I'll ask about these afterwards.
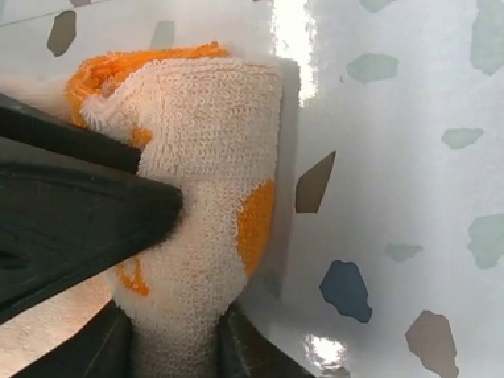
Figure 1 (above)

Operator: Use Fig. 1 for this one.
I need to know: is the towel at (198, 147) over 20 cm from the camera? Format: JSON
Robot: {"estimate": false}
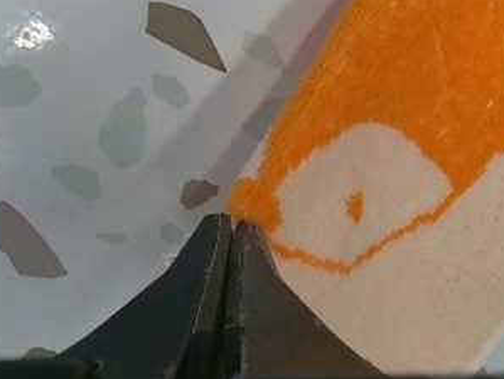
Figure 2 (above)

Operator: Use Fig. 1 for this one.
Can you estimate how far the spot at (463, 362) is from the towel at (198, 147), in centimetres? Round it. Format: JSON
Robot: {"estimate_cm": 9}
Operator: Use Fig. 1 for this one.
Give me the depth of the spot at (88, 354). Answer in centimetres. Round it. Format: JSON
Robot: {"estimate_cm": 9}
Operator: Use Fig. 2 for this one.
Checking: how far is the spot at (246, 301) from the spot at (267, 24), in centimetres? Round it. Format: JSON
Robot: {"estimate_cm": 10}
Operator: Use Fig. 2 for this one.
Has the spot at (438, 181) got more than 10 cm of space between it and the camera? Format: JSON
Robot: {"estimate": true}
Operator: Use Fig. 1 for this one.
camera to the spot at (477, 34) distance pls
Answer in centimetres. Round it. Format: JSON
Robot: {"estimate_cm": 12}
